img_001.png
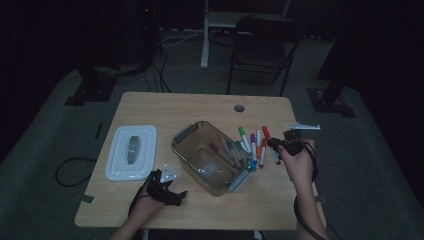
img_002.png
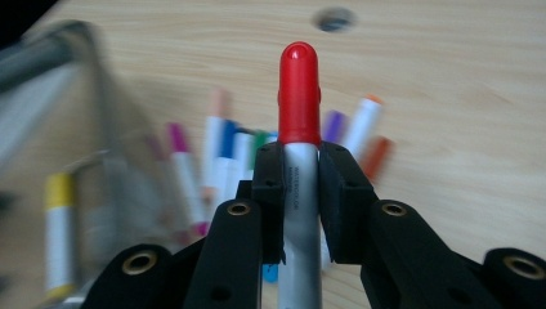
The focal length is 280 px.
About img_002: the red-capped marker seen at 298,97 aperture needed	1.8 cm.
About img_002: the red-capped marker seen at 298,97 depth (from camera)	11.3 cm.
